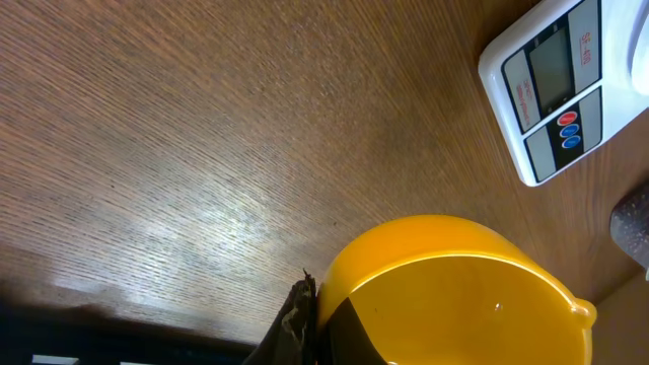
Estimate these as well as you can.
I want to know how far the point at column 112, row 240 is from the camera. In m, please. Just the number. 0.160
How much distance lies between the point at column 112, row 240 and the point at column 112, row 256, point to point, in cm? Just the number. 1.0
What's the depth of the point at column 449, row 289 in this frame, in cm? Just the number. 10.7
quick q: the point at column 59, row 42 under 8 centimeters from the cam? no
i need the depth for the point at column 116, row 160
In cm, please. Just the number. 13.9
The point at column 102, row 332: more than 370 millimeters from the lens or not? no
